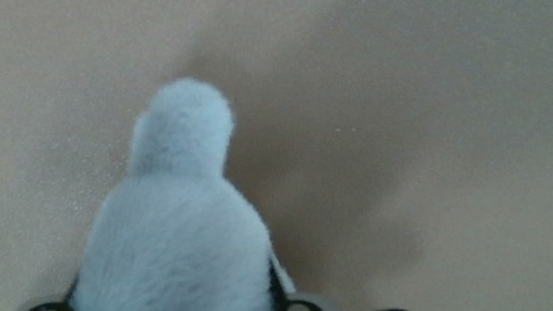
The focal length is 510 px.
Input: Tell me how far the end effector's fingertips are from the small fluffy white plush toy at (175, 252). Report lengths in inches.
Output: 2.0 inches
